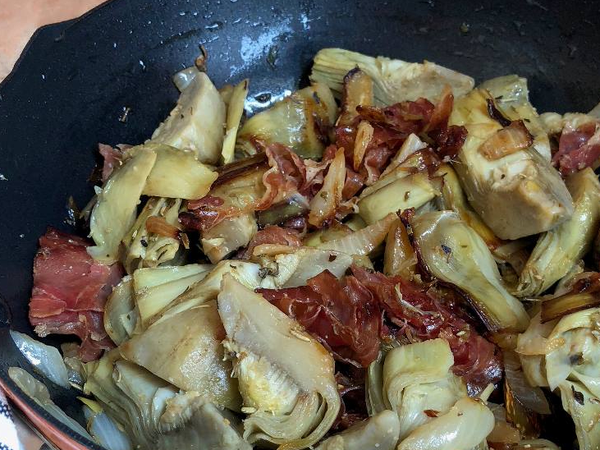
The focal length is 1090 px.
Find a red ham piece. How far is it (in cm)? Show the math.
Pixel: (367, 325)
Endpoints: (257, 291), (495, 351)
Size in pixels = √((495 - 257)² + (351 - 291)²) = 245 px
Actual size ≈ 7.1 cm
Distance from the camera = focal length · actual size / size in pixels = 1090 · 7.1 / 245 = 31.6 cm
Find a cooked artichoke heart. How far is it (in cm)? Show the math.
Pixel: (506, 178)
Endpoints: (454, 103), (546, 229)
Size in pixels = √((546 - 454)² + (229 - 103)²) = 156 px
Actual size ≈ 5.0 cm
Distance from the camera = focal length · actual size / size in pixels = 1090 · 5.0 / 156 = 34.9 cm
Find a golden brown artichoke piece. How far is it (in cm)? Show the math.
Pixel: (277, 373)
Endpoints: (230, 276), (307, 447)
Size in pixels = √((307 - 230)² + (447 - 276)²) = 188 px
Actual size ≈ 5.1 cm
Distance from the camera = focal length · actual size / size in pixels = 1090 · 5.1 / 188 = 29.6 cm
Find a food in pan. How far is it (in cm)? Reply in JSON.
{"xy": [385, 295], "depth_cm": 31.8}
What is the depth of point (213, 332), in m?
0.299
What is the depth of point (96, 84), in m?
0.372
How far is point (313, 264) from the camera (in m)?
0.328
